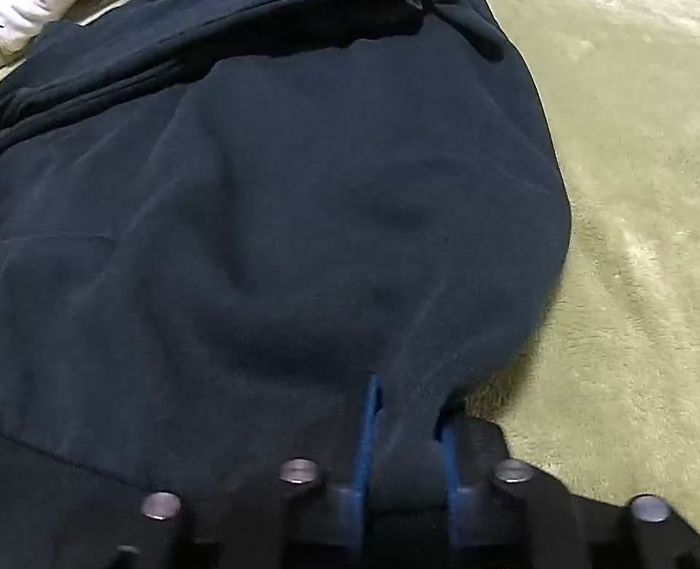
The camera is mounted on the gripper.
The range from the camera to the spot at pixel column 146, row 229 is one hundred sixty-one millimetres.
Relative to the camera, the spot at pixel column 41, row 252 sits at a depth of one hundred sixty-nine millimetres.
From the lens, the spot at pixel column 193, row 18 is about two hundred sixty-eight millimetres away.
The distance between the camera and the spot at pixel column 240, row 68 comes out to two hundred forty-five millimetres.
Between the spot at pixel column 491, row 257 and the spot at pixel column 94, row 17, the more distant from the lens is the spot at pixel column 94, row 17.
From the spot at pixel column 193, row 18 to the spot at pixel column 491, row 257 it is two hundred seventy-six millimetres.
